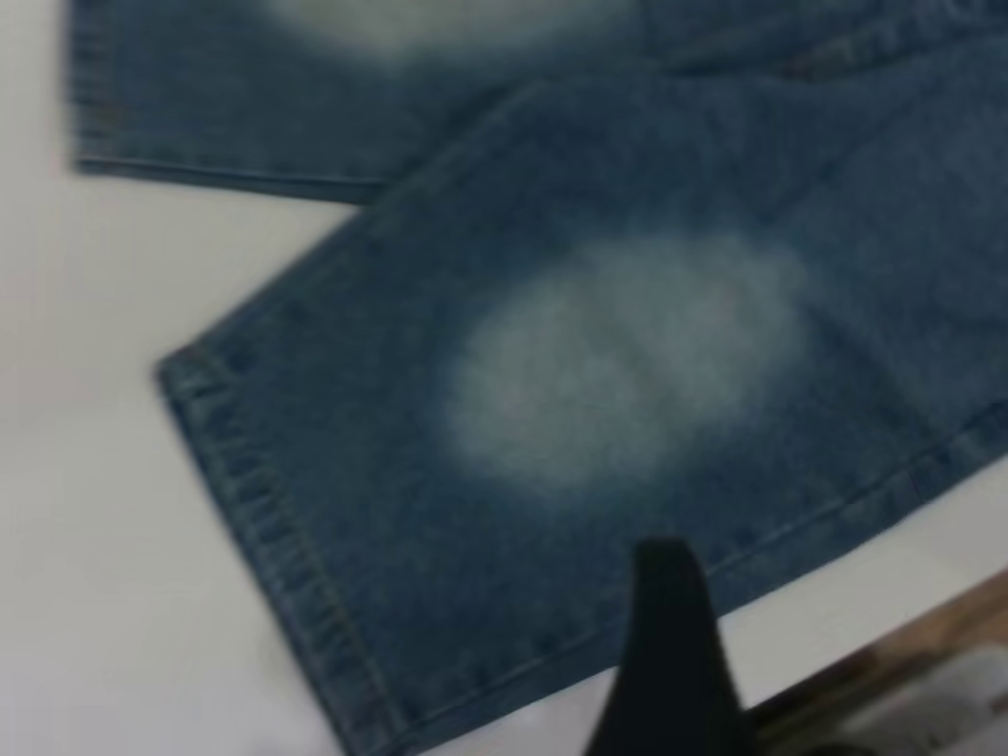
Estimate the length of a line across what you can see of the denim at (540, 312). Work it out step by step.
True size ≈ 25.9 cm
Edge pixels: (540, 38), (540, 696)
Size in the image = 696 - 38 = 658 px
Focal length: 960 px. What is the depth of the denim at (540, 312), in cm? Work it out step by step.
Distance from the camera = focal length · true size / size in the image = 960 · 25.9 / 658 = 37.8 cm
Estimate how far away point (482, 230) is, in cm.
38.8
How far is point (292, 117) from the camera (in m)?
0.39
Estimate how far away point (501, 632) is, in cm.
34.7
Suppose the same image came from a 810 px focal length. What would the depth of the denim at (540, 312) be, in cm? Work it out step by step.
Distance from the camera = focal length · true size / size in the image = 810 · 25.9 / 658 = 31.9 cm
